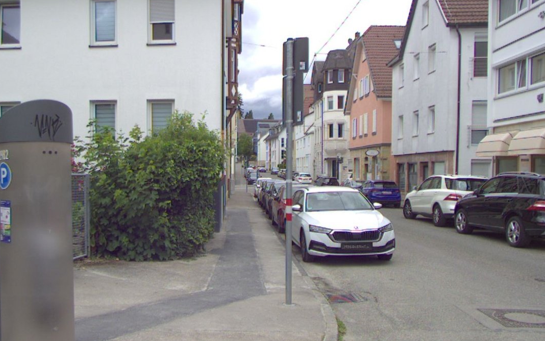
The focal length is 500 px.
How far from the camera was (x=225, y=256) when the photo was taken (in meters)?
9.77

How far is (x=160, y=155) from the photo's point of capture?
9.87 meters

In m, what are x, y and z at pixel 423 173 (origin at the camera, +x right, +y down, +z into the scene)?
(8.80, 0.21, 31.72)

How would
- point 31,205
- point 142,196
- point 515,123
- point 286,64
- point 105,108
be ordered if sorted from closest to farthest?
1. point 31,205
2. point 286,64
3. point 142,196
4. point 105,108
5. point 515,123

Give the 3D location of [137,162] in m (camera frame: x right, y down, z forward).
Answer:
(-2.34, -0.14, 8.47)

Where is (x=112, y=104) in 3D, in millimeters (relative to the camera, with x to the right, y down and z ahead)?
(-4830, -1937, 14725)

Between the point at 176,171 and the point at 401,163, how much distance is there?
87.1 feet

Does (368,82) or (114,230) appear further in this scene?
(368,82)

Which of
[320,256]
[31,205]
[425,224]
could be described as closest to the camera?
[31,205]

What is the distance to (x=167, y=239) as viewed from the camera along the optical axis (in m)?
9.66

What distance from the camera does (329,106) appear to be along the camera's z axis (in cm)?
6156

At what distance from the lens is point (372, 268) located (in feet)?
30.9

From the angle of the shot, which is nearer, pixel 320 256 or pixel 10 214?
pixel 10 214

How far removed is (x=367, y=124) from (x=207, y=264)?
35447 mm

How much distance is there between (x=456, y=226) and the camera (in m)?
16.1

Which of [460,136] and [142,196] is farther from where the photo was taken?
[460,136]

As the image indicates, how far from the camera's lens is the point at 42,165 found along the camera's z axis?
265cm

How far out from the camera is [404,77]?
33423 mm

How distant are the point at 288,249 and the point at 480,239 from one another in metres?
5.53

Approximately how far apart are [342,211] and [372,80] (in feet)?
101

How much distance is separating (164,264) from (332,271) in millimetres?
2966

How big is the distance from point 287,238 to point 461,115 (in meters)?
17.5

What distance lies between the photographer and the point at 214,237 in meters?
12.6
